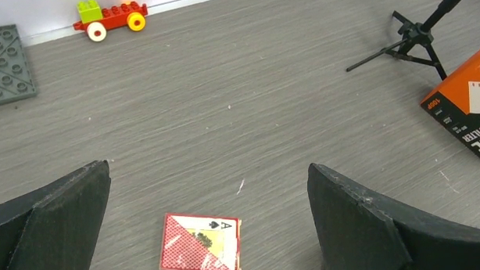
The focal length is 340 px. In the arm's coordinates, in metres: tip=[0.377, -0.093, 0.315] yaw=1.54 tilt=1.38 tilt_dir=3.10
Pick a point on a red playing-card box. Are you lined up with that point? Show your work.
Red playing-card box: at (200, 249)
Spot straight below the gripper: (187, 261)
Offset right in the image ≈ 0.015 m
Offset up in the image ≈ 0.013 m
Image right, in the arm's axes = (cos(yaw), sin(yaw)) = (cos(1.54), sin(1.54)) = (0.031, 1.000)
Image up, in the arm's axes = (-sin(yaw), cos(yaw)) = (-1.000, 0.031)
Move = offset right · image right + offset up · image up = 0.015 · (0.031, 1.000) + 0.013 · (-1.000, 0.031) = (-0.013, 0.015) m
Goal = tip + move = (0.377, -0.093) + (-0.013, 0.015) = (0.364, -0.078) m
Distance to move = √((-0.013)² + 0.015²) = 0.01985 m
Lined up (within 0.02 m)? 0.01985 < 0.02, so yes
